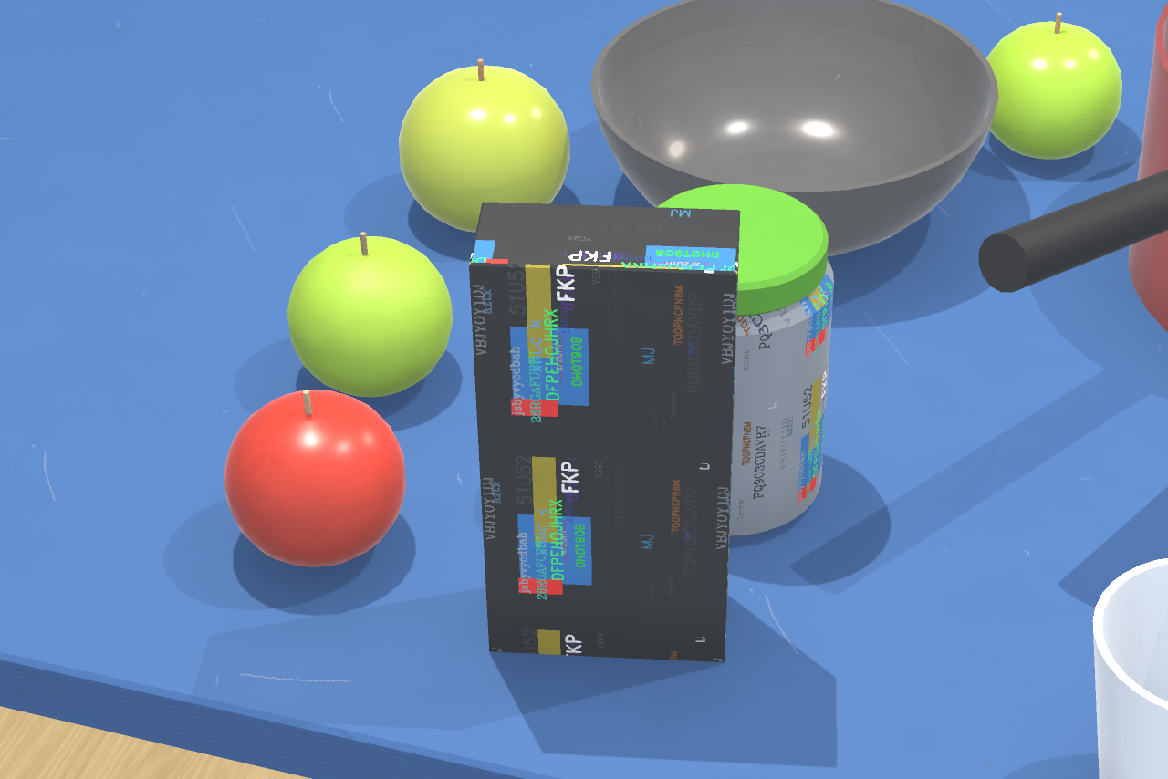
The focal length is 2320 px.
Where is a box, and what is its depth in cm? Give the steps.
Position in the image: (605, 426)
Opposite edges: (477, 427), (732, 436)
Size in pixels = sqrt((732 - 477)^2 + (436 - 427)^2) = 255 px
True size: about 8.8 cm
Depth = focal length * true size / size in pixels = 2320 * 8.8 / 255 = 80.1 cm
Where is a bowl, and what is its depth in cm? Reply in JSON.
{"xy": [798, 107], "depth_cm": 114.4}
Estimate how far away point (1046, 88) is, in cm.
109.4
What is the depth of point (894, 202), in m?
1.01
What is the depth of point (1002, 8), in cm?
125.8
